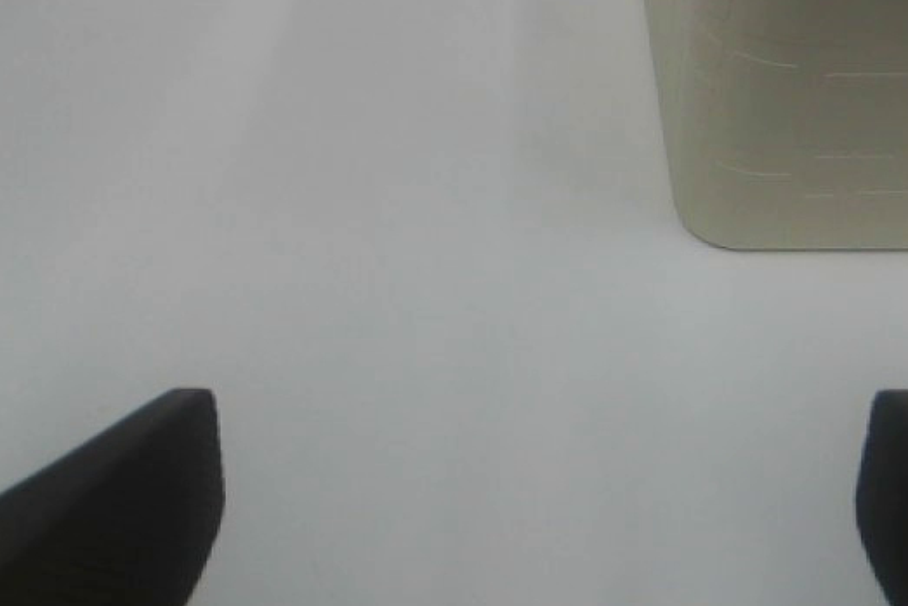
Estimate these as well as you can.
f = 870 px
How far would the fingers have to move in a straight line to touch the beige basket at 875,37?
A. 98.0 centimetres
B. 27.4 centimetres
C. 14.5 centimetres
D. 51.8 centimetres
B
